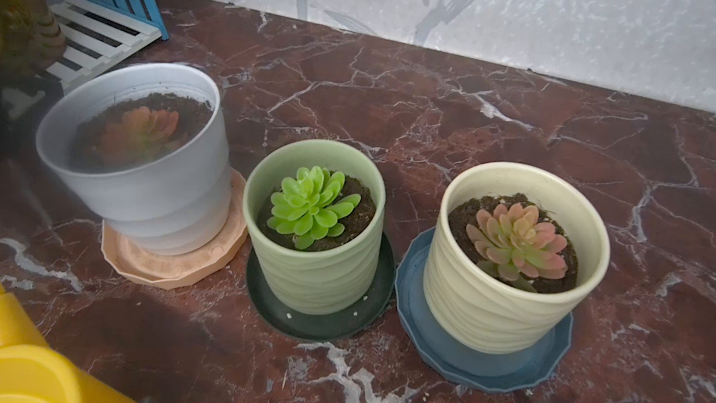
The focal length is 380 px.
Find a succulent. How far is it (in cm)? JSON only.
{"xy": [306, 216], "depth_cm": 27.1}
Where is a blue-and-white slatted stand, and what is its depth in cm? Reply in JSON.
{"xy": [109, 16], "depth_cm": 58.6}
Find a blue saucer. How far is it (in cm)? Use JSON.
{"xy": [495, 373], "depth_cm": 28.0}
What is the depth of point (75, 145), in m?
0.30
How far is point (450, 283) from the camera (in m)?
0.25
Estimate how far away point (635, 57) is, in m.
0.49
